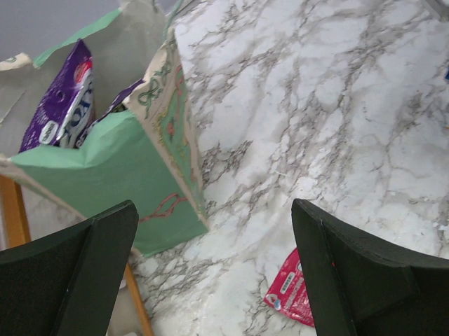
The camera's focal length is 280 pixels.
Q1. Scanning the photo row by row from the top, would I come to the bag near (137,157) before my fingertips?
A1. yes

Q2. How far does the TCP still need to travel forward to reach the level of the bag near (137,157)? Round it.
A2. about 8 centimetres

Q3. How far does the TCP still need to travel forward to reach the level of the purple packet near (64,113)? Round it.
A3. about 14 centimetres

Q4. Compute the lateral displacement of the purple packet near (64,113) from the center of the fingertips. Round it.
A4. 15 centimetres left

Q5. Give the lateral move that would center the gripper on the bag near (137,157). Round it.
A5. 7 centimetres left

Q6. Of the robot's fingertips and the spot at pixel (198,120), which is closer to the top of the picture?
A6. the spot at pixel (198,120)

